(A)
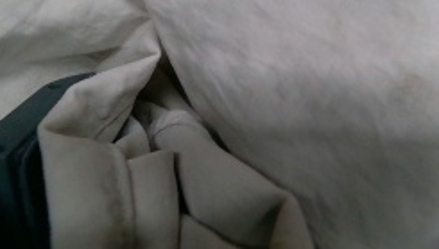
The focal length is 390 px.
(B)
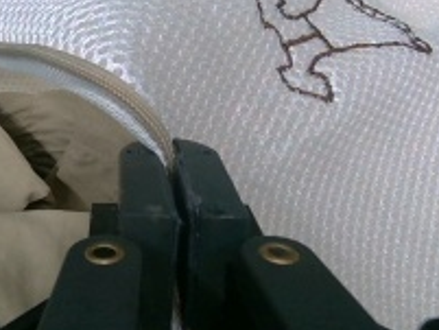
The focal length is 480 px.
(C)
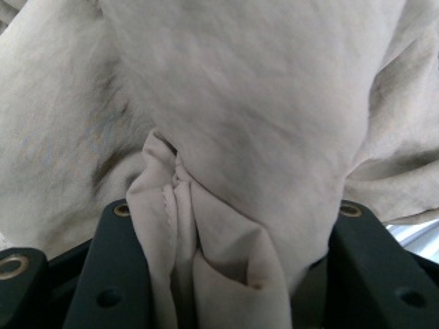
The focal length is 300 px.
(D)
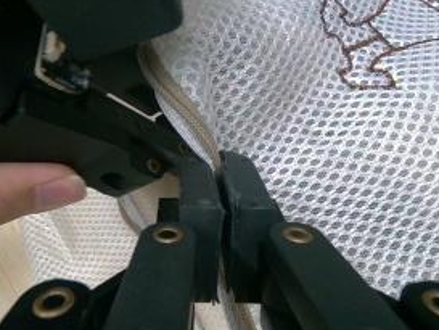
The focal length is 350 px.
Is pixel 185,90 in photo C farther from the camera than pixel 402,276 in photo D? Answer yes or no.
no
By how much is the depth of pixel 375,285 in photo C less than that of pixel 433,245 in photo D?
0.088 m
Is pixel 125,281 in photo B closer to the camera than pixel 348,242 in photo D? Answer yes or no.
yes
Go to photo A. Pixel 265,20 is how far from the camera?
0.081 m
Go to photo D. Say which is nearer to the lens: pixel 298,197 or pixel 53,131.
pixel 53,131
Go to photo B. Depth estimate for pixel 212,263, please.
0.081 m
